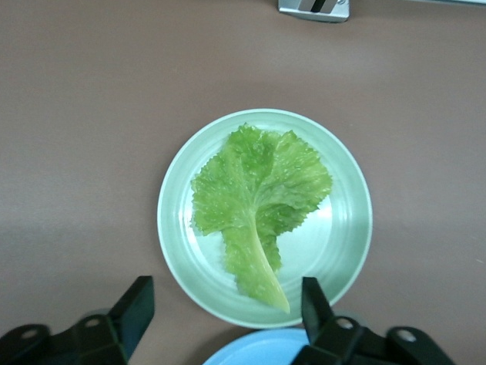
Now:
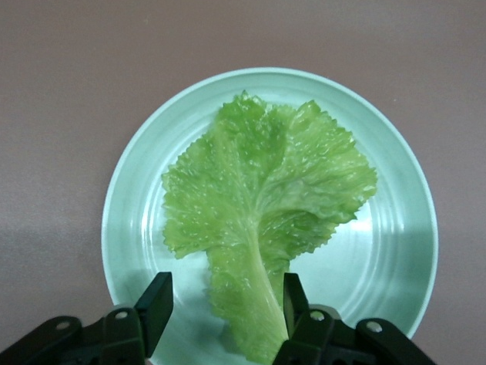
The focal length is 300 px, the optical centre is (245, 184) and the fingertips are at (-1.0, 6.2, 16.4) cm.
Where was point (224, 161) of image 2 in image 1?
[233, 172]
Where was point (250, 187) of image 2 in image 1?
[250, 189]
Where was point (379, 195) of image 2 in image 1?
[337, 192]
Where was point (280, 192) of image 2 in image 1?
[270, 192]
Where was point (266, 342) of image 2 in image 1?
[261, 286]
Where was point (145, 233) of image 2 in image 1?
[182, 219]
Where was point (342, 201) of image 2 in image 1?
[309, 198]
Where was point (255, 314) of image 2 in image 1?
[254, 269]
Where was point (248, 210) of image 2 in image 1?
[249, 204]
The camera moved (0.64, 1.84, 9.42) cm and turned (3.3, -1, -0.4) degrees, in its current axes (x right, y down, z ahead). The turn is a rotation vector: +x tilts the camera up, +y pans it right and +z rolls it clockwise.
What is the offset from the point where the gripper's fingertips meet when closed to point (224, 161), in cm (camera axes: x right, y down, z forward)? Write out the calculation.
Match in image 1: (233, 172)
Lens distortion: small
Without the rotation = (233, 172) rotated by (-3.3, 1, 0.4) degrees = (238, 189)
Parallax in y = 189 - 161 = 28 px
Pixels from centre = 189 - 184 = 5 px
Depth = (focal length × move down - pixels from centre × move ahead) / parallax = (300 × 1.84 - 5 × 9.42) / 28 = (552 - 47.1) / 28 = 504.9 / 28 = 18.0 cm
Right of the camera = (x - centre x) × depth / focal length = (224 - 245) × 18.0 / 300 = -1.3 cm
Down from the camera = (y - centre y) × depth / focal length = (161 - 184) × 18.0 / 300 = -1.4 cm
Offset = (right, down, depth) - fingertips = (-1.3, -1.4, 18.0) - (-1.0, 6.2, 16.4) = (-0.3, -7.6, 1.6) cm
If I closed now, would that point be between the fingertips? no
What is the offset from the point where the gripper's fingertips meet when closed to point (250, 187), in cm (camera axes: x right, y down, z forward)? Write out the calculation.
Match in image 1: (250, 189)
Lens distortion: small
Without the rotation = (250, 189) rotated by (-3.3, 1, 0.4) degrees = (255, 206)
Parallax in y = 206 - 187 = 19 px
Pixels from centre = 206 - 184 = 22 px
Depth = (focal length × move down - pixels from centre × move ahead) / parallax = (300 × 1.84 - 22 × 9.42) / 19 = (552 - 207.24) / 19 = 344.76 / 19 = 18.1 cm
Right of the camera = (x - centre x) × depth / focal length = (250 - 245) × 18.1 / 300 = 0.3 cm
Down from the camera = (y - centre y) × depth / focal length = (187 - 184) × 18.1 / 300 = 0.2 cm
Offset = (right, down, depth) - fingertips = (0.3, 0.2, 18.1) - (-1.0, 6.2, 16.4) = (1.3, -6.0, 1.7) cm
If I closed now, would that point be between the fingertips? no
